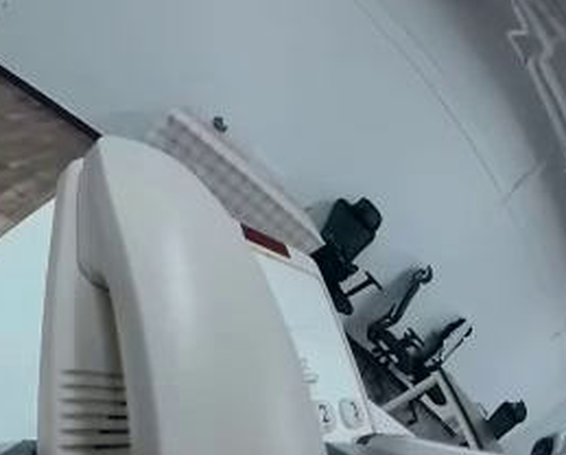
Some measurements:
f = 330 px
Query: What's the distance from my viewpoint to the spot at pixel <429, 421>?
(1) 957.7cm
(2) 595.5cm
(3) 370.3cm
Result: 3
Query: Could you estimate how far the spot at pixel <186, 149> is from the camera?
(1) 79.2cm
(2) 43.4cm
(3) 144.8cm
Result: 3
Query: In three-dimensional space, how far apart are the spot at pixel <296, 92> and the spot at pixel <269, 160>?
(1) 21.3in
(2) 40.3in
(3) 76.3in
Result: 1
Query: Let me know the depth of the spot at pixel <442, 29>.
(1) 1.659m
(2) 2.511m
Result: 2
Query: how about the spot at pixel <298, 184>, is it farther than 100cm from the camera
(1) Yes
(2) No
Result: 1
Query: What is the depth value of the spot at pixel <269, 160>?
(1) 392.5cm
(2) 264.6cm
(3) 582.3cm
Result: 2
